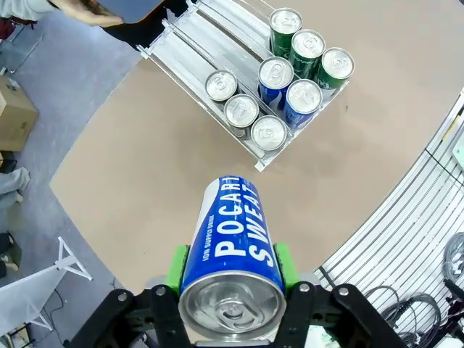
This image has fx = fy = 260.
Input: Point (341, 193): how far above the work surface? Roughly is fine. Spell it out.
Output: zero centimetres
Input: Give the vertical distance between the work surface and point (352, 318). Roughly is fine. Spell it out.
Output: forty-two centimetres
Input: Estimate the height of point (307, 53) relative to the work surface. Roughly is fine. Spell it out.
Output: fourteen centimetres
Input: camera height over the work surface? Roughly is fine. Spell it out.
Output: fifty-one centimetres
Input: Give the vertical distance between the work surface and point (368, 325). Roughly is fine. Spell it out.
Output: forty-two centimetres
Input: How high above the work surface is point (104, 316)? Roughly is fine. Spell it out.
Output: forty-three centimetres
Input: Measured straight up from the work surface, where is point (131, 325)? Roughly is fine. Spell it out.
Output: forty-two centimetres
